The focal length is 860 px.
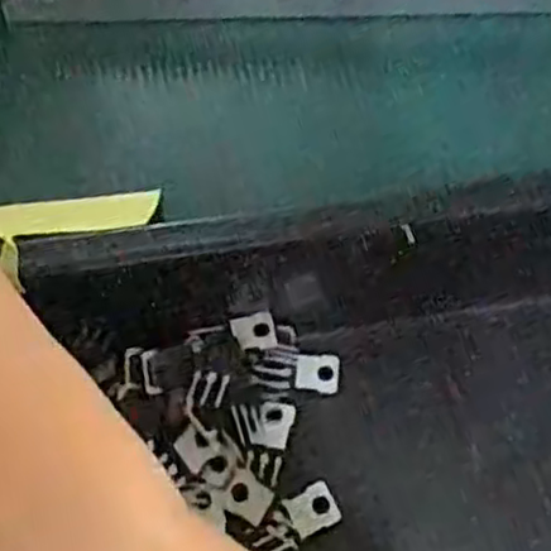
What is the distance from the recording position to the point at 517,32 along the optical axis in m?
0.485

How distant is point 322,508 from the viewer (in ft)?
1.108

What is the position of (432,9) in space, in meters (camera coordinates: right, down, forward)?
(0.090, -0.153, 0.473)

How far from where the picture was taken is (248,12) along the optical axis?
47.3 cm

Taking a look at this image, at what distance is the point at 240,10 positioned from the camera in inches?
18.59

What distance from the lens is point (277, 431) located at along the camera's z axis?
34.5 centimetres

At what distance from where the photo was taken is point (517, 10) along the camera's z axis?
475 millimetres

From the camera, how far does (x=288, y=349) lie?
0.360 meters

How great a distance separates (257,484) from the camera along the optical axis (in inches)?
13.20

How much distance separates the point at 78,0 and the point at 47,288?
20.7 centimetres

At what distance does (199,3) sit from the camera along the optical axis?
468mm

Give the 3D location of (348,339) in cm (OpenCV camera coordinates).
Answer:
(3.1, 2.6, 36.9)

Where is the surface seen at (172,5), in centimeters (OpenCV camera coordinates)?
(-5.8, -15.1, 46.7)
